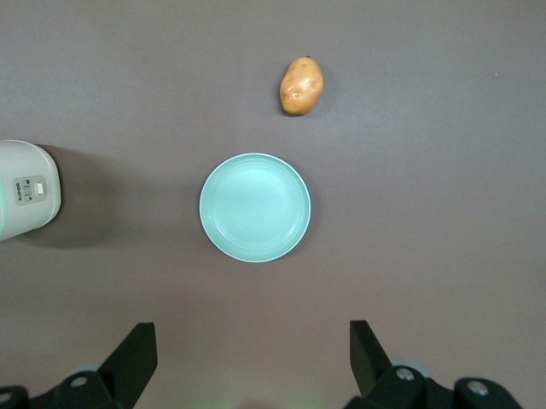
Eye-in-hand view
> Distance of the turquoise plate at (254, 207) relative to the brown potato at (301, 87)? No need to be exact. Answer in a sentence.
It's about 220 millimeters.
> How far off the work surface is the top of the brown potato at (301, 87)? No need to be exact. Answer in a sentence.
It reaches 56 millimeters.
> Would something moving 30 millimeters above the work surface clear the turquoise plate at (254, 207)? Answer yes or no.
yes
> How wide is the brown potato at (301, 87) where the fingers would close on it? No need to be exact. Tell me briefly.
Around 64 millimeters, I'd say.
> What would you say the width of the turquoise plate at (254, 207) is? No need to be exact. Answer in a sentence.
I'd say 195 millimeters.
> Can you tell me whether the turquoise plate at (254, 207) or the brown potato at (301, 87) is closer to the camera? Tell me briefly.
Going with the brown potato.
